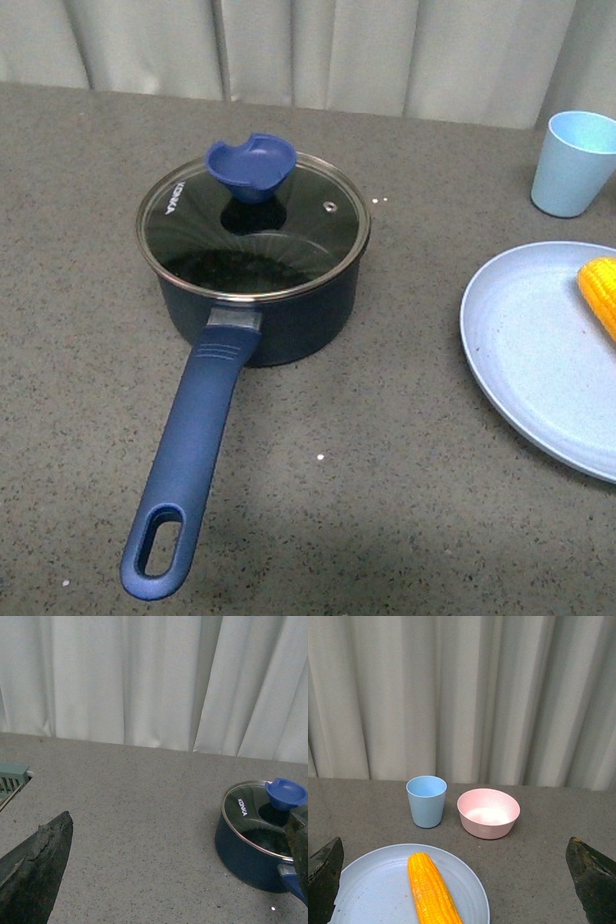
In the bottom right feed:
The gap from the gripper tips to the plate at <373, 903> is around 34.0 cm.
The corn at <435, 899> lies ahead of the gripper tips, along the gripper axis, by 14.9 cm.
